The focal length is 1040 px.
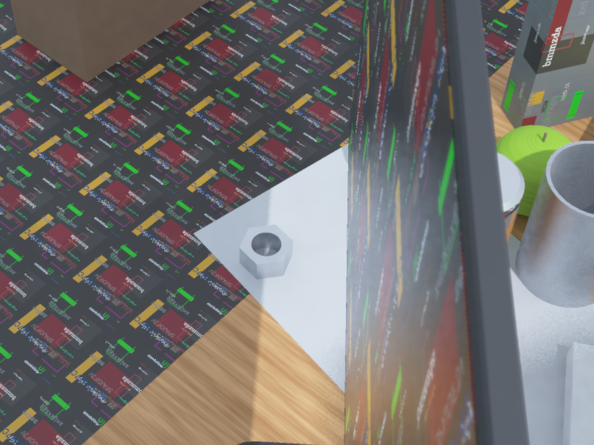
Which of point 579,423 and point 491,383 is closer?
point 491,383

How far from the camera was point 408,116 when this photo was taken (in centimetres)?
35.9

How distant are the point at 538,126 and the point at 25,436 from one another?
1.205 meters

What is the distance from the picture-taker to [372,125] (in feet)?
1.730

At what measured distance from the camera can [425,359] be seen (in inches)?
11.01

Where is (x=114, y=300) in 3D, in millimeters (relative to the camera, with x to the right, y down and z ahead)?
(-345, 147, 1959)

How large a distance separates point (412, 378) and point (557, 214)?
0.495 metres

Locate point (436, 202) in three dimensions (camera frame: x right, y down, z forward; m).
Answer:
(0.037, -0.005, 0.276)

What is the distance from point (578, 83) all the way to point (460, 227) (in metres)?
0.740

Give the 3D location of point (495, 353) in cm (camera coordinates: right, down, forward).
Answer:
(3.9, 2.6, 20.5)

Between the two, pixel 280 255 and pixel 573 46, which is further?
pixel 573 46

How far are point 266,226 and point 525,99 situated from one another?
0.887ft

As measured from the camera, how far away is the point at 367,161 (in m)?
0.544

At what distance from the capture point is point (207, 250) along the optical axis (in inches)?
80.44

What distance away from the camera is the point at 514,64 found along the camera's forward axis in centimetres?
93.6

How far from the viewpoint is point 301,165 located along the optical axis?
2.197 metres

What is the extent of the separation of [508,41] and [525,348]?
1.785 metres

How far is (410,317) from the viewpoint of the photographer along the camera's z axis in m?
0.318

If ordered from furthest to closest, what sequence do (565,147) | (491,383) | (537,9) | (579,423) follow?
(537,9)
(565,147)
(579,423)
(491,383)

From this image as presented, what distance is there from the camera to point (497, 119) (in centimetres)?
97.3

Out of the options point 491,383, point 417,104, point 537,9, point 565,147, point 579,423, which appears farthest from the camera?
point 537,9

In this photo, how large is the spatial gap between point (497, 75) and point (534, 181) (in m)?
0.199

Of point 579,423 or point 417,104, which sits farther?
point 579,423
